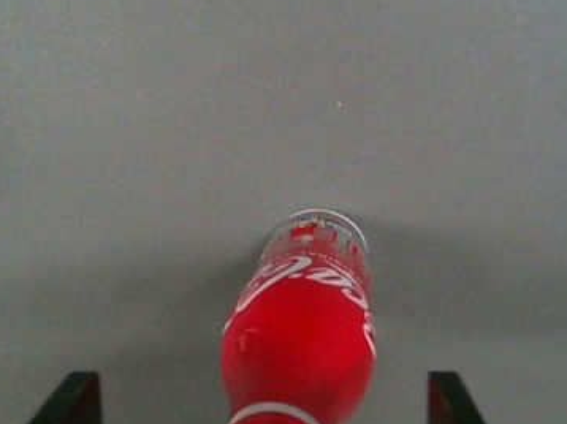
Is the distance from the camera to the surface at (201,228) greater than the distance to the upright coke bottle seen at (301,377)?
yep
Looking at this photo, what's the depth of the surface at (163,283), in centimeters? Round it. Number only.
31
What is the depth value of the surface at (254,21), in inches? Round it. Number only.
11
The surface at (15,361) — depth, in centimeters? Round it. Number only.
33
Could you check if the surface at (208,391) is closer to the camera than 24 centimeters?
nope
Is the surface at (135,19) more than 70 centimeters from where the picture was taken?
nope
